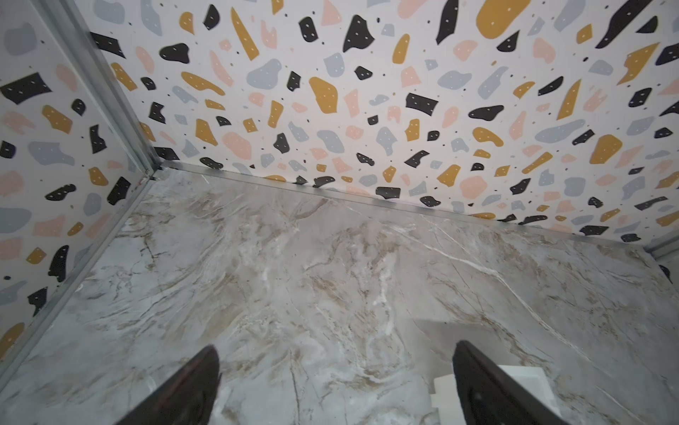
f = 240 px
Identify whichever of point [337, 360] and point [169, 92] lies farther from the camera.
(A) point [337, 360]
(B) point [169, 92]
B
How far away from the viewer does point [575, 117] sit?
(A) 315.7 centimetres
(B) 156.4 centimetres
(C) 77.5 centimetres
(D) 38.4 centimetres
D
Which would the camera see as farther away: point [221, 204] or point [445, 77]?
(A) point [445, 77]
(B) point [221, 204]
B
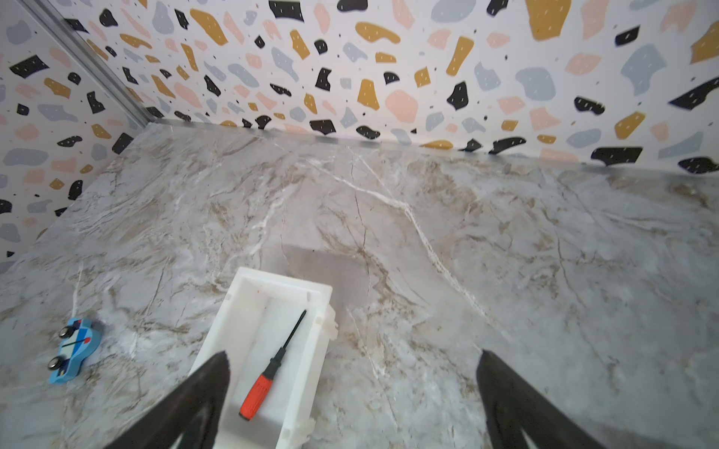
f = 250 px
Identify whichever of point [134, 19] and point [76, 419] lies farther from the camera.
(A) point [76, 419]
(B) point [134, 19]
B
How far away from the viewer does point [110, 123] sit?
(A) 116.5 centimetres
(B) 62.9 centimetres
B
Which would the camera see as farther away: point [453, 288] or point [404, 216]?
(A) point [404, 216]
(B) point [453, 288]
A
